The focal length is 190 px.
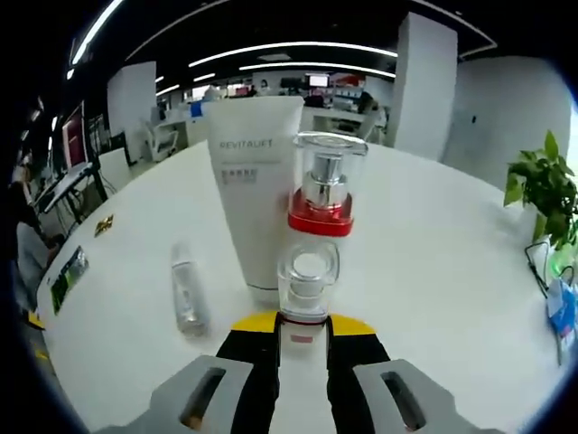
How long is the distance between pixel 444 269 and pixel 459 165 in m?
2.951

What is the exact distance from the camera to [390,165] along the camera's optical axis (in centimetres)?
57.4

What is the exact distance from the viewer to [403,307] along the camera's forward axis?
0.188 metres

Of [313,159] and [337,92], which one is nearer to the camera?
[313,159]

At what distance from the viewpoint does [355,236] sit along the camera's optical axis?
285 millimetres

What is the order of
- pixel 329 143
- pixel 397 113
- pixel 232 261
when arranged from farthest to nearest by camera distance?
pixel 397 113 → pixel 232 261 → pixel 329 143

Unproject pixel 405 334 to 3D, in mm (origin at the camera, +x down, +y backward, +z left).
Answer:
(117, -162, -114)

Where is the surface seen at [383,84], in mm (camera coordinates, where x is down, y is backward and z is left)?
(-3595, -3504, -2071)

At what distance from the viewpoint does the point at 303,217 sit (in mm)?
100

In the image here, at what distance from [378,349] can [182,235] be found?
0.307 meters

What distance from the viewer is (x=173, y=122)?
2.062 metres

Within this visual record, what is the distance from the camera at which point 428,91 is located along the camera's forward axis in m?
1.530

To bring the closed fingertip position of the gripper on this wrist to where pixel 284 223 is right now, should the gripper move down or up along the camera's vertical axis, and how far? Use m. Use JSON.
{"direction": "up", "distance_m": 0.057}

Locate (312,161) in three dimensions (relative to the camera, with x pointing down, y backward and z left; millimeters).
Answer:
(-33, -93, -5)

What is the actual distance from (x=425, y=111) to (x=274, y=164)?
8.770 feet

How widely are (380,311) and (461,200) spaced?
509mm

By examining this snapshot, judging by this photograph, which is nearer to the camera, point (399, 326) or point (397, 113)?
point (399, 326)

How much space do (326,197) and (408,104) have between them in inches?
101.89

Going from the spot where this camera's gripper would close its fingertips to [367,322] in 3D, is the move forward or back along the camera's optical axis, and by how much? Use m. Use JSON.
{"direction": "forward", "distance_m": 0.050}

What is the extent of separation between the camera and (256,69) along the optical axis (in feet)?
11.795

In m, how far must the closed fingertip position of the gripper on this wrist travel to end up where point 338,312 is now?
0.075

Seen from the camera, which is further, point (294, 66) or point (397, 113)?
point (294, 66)

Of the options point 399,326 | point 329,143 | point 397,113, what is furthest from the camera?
point 397,113

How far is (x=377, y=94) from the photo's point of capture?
12.073ft

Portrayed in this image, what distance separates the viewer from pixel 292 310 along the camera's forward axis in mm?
97

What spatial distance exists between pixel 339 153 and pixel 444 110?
9.146 feet

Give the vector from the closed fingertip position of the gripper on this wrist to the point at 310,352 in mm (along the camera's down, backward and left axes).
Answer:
(63, -25, 3)
